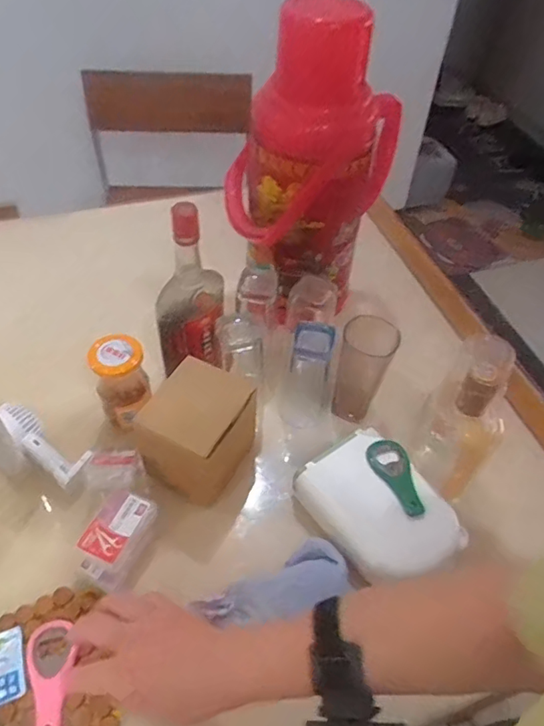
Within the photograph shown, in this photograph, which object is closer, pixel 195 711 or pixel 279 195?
pixel 195 711

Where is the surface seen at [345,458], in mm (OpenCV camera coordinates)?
(83, 107, 598)

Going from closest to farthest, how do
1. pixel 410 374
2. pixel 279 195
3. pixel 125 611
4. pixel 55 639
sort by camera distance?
1. pixel 125 611
2. pixel 55 639
3. pixel 279 195
4. pixel 410 374

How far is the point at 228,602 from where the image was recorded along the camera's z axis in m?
0.51

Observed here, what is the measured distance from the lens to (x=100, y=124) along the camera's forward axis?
148.9cm

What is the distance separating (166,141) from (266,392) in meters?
1.08

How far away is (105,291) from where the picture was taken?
981 millimetres

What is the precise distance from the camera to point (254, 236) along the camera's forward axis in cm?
68.2

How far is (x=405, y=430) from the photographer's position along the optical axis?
69.7 cm

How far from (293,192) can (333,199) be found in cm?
5.5

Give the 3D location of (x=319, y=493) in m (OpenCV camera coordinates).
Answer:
(0.052, 0.143, 0.586)

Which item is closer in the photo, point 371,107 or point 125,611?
point 125,611

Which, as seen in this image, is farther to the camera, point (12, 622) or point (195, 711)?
point (12, 622)

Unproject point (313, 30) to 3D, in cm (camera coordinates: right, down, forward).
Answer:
(4.4, -35.0, 56.3)

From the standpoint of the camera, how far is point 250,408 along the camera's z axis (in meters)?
0.58

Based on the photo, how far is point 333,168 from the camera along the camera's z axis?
0.63m

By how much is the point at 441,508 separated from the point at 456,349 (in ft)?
0.96

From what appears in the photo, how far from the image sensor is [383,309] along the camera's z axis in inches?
33.90

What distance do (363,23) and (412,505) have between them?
1.690 ft

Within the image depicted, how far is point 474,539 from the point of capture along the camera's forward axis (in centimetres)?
57.0

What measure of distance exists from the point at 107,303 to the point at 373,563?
26.81 inches

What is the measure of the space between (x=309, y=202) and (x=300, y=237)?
54 mm

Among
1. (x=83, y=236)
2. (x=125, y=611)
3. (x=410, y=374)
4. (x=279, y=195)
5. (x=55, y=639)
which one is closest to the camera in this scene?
(x=125, y=611)
